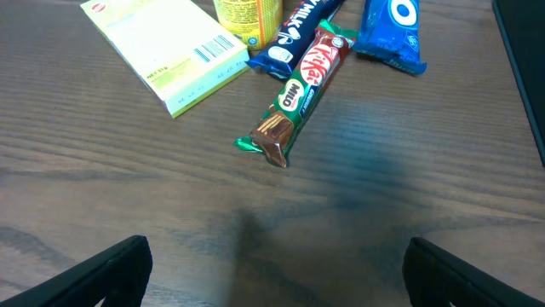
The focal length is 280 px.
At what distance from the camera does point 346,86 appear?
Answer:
22.4 centimeters
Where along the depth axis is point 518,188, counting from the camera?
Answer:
17.9 centimeters
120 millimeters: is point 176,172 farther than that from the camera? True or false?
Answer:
true
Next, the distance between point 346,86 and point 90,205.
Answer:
20.8 centimeters
